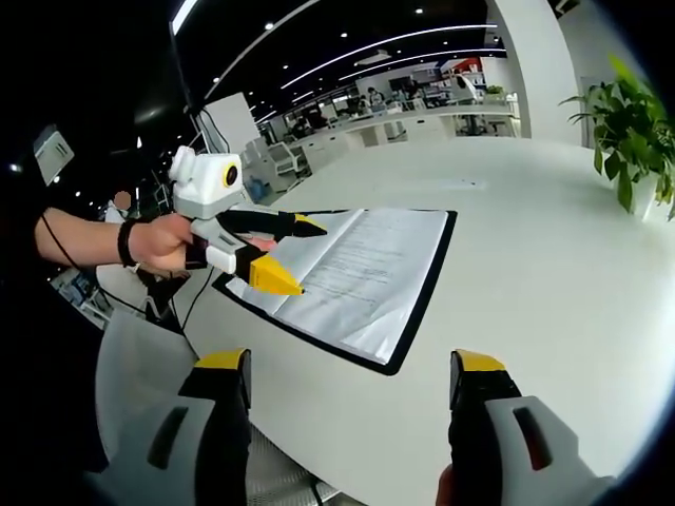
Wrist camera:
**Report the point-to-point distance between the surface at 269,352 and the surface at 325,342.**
8.5 centimetres

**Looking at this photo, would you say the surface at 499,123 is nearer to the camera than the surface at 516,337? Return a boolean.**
false

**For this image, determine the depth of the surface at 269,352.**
27.3 centimetres

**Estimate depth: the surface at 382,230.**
39.5 centimetres

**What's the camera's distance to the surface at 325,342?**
25.9 centimetres

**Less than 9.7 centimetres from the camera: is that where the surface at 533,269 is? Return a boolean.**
false

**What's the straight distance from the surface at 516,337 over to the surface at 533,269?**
11.3 centimetres

